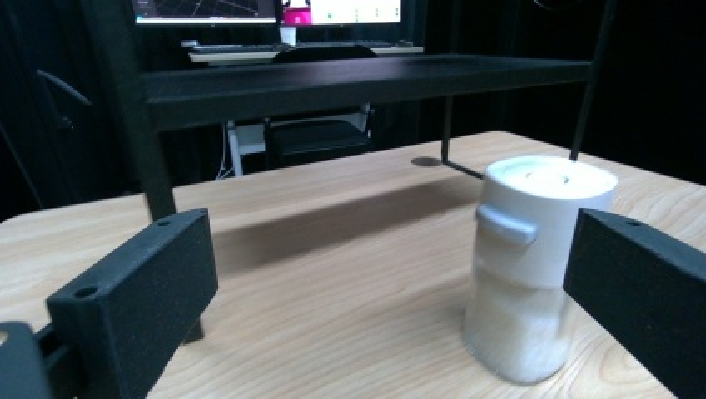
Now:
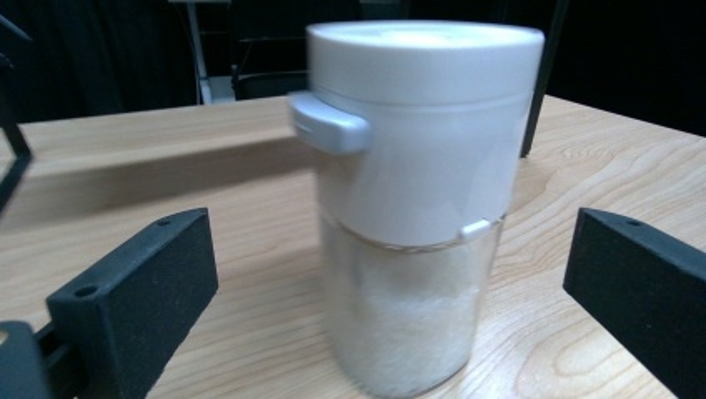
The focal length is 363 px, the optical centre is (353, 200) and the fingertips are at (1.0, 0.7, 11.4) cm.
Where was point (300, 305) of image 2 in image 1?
[440, 328]
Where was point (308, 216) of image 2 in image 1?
[417, 264]
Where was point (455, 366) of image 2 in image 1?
[559, 364]
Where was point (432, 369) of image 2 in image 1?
[549, 364]
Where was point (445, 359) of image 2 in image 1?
[556, 358]
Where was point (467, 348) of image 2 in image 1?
[567, 352]
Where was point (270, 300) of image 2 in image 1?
[418, 325]
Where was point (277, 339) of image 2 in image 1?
[436, 351]
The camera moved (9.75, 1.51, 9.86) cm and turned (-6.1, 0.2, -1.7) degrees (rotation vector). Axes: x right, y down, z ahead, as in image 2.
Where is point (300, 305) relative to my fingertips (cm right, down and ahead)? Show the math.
In image 1: (440, 328)
Lens distortion: small
With the camera's turn undone = (440, 328) rotated by (6.1, -0.2, 1.7) degrees = (433, 288)
Parallax in x = 433 - 300 = 133 px
Pixels from centre = 433 - 353 = 80 px
Depth = (focal length * move right - pixels from centre * move ahead) / parallax = (363 * 9.75 - 80 * 9.86) / 133 = (3539.25 - 788.8) / 133 = 2750.45 / 133 = 20.7 cm
Right of the camera = (x - centre x) * depth / focal length = (300 - 353) * 20.7 / 363 = -3.0 cm
Down from the camera = (y - centre y) * depth / focal length = (305 - 200) * 20.7 / 363 = 6.0 cm
Offset = (right, down, depth) - fingertips = (-3.0, 6.0, 20.7) - (1.0, 0.7, 11.4) = (-4.0, 5.3, 9.3) cm
Between the fingers? no
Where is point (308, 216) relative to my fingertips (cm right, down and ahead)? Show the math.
In image 1: (417, 264)
Lens distortion: small
With the camera's turn undone = (417, 264) rotated by (6.1, -0.2, 1.7) degrees = (414, 227)
Parallax in x = 414 - 308 = 106 px
Pixels from centre = 414 - 353 = 61 px
Depth = (focal length * move right - pixels from centre * move ahead) / parallax = (363 * 9.75 - 61 * 9.86) / 106 = (3539.25 - 601.46) / 106 = 2937.79 / 106 = 27.7 cm
Right of the camera = (x - centre x) * depth / focal length = (308 - 353) * 27.7 / 363 = -3.4 cm
Down from the camera = (y - centre y) * depth / focal length = (216 - 200) * 27.7 / 363 = 1.2 cm
Offset = (right, down, depth) - fingertips = (-3.4, 1.2, 27.7) - (1.0, 0.7, 11.4) = (-4.4, 0.5, 16.3) cm
Between the fingers? no
